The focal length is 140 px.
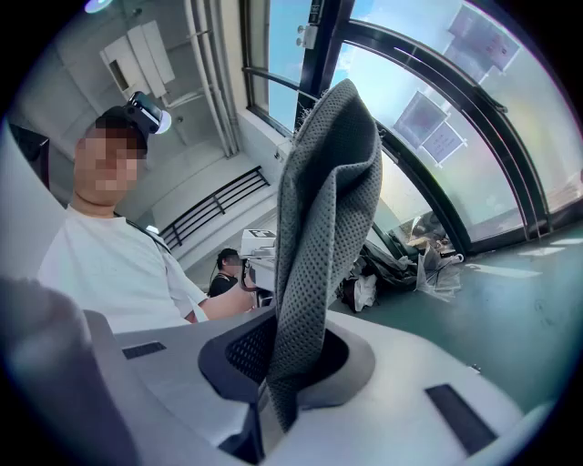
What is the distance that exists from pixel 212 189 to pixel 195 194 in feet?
1.624

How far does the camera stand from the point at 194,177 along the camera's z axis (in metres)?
3.004

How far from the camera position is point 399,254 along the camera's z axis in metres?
1.603

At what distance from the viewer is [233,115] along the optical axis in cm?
210.5

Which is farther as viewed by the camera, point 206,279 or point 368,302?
point 206,279

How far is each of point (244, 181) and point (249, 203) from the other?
30.28 inches

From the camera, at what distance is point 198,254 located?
2550 millimetres

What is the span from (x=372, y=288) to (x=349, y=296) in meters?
0.317

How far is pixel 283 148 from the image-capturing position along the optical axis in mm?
1837

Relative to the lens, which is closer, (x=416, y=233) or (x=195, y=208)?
(x=416, y=233)

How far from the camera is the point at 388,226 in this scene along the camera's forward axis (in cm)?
152.3

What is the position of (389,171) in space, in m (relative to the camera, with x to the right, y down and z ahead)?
(0.922, -0.646, 1.092)

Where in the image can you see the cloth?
(323, 227)

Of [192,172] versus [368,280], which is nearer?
[368,280]

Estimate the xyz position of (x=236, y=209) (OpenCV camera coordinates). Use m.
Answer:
(-1.192, -0.603, 2.723)

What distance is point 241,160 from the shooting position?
3.116 m

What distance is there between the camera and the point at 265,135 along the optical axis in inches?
73.98

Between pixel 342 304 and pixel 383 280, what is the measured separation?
25.33 inches
